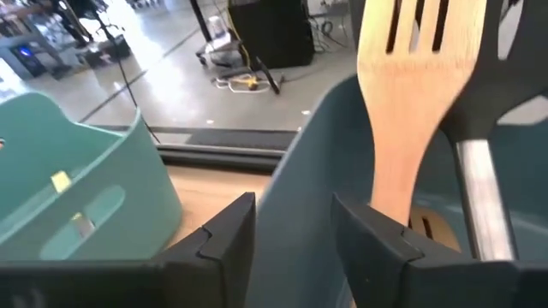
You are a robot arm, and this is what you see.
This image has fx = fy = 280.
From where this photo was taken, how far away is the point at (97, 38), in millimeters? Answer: roughly 3955 mm
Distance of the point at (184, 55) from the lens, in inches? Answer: roughly 127.7 in
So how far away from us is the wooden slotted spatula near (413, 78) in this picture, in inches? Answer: roughly 5.6 in
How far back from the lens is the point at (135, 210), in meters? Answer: roughly 0.220 m
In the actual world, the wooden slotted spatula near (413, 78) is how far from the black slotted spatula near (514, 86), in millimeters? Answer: roughly 60 mm
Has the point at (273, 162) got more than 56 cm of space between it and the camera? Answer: no
